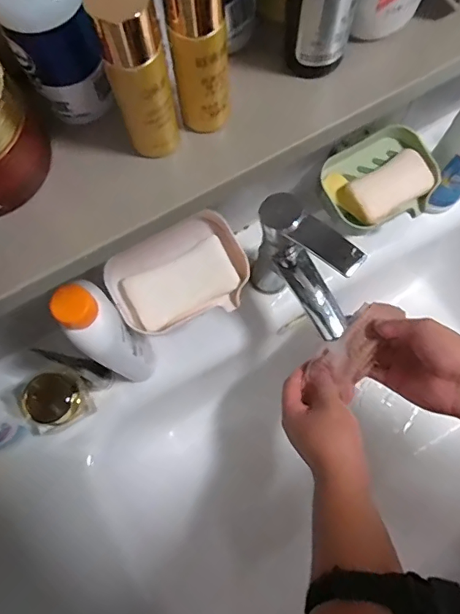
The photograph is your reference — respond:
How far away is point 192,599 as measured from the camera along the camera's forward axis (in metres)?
0.566

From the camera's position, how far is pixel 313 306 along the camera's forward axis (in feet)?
1.630

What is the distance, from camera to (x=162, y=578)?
564mm

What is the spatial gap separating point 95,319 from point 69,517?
32.8 centimetres

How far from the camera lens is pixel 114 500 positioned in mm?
586

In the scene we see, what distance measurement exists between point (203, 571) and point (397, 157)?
55.3 cm

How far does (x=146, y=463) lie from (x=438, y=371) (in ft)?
1.254

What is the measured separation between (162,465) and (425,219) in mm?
504

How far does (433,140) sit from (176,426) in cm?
52.5

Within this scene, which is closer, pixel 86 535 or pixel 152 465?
pixel 86 535

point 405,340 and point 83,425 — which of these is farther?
point 83,425

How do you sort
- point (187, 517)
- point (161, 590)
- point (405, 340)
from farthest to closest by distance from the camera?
point (187, 517) → point (161, 590) → point (405, 340)

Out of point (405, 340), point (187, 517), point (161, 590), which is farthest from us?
point (187, 517)

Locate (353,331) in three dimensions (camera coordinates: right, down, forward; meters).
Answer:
(0.141, 0.028, 0.550)

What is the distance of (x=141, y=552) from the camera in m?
0.570

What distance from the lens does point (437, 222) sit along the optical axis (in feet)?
2.231

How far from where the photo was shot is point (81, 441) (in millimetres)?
587

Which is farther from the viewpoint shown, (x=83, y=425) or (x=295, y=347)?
(x=295, y=347)

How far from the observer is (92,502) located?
57.4 cm

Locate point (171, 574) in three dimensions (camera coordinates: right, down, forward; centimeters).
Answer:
(-7.0, 31.8, 57.3)

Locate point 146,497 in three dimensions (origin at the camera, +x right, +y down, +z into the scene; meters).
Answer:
(-0.107, 0.243, 0.613)

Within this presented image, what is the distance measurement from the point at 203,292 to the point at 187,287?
0.017 m

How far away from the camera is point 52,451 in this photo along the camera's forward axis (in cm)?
56.7
